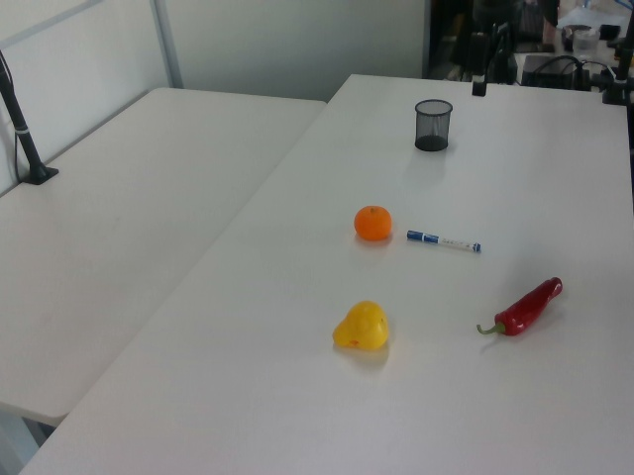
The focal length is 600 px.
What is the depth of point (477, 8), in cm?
93.7
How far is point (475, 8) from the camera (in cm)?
94.5
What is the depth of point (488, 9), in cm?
92.3
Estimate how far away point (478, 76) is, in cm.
96.1
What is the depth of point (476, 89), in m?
0.975
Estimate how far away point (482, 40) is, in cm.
91.8
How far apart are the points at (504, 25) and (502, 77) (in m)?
0.100
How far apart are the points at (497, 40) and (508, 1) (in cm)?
6.0
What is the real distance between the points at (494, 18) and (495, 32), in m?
0.026
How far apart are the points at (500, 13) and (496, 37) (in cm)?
4.2
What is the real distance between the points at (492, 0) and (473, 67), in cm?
10.1
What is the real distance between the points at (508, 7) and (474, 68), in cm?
10.1
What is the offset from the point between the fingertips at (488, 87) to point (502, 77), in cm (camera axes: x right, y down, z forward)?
3.0, -2.3, 2.3
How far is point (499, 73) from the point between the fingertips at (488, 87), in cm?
4.5
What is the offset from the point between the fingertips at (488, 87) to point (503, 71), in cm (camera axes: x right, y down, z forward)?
3.0, -3.1, 1.7
